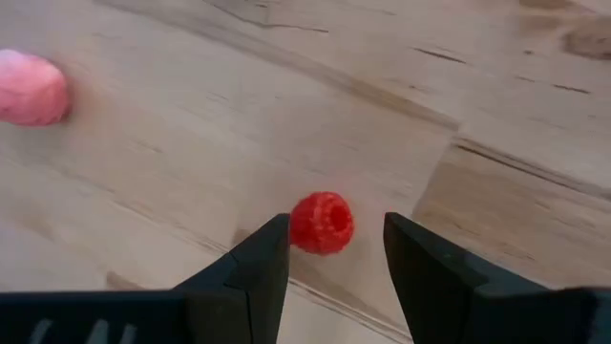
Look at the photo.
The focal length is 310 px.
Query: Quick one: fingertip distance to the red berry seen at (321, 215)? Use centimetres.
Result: Around 1.0 centimetres to the red berry seen at (321, 215).
